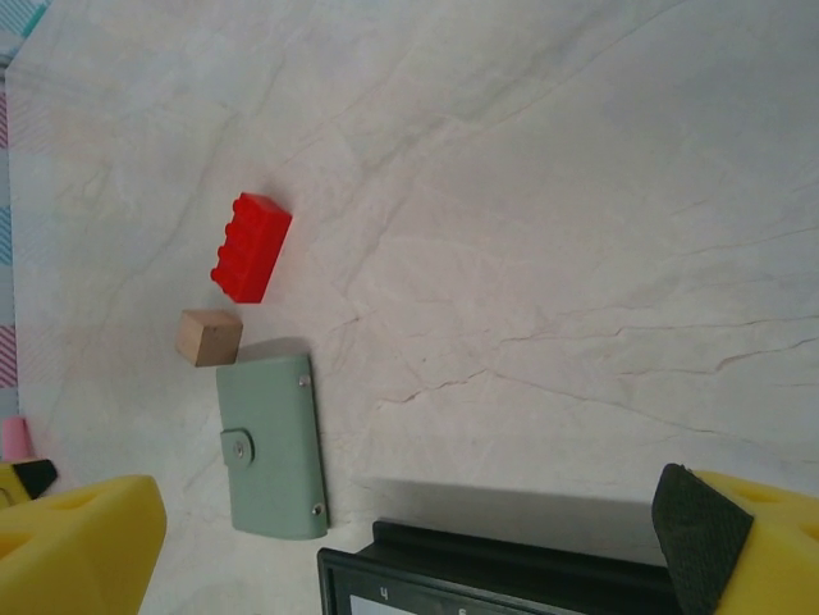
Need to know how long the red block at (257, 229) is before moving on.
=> 68 mm
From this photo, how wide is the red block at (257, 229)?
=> 35 mm
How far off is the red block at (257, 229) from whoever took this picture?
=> 302 mm
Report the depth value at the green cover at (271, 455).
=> 303 mm
